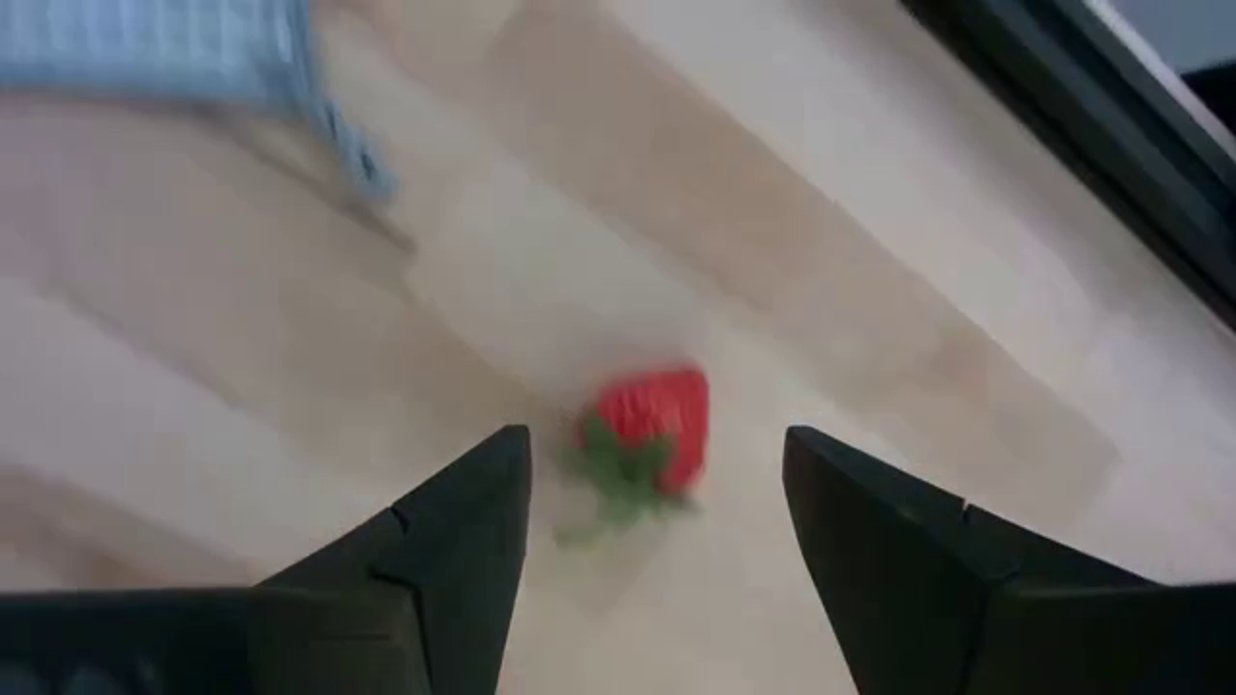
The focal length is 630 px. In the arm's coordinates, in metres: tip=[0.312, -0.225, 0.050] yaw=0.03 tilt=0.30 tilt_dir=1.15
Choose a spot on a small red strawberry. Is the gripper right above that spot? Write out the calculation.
Small red strawberry: at (649, 433)
Spot straight below the gripper: (625, 397)
Offset right in the image: about 0.007 m
Offset up in the image: about -0.009 m
Image right, in the arm's axes = (cos(yaw), sin(yaw)) = (cos(0.03), sin(0.03)) = (1.000, 0.030)
Image up, in the arm's axes = (-sin(yaw), cos(yaw)) = (-0.030, 1.000)
Move = offset right * image right + offset up * image up = 0.007 * (1.000, 0.030) + (-0.009) * (-0.030, 1.000) = (0.007, -0.009) m
Goal = tip + move = (0.312, -0.225) + (0.007, -0.009) = (0.319, -0.234) m
Distance to move = sqrt(0.007^2 + (-0.009)^2) = 0.011 m
Lined up (within 0.02 m)? 0.011 < 0.02, so yes
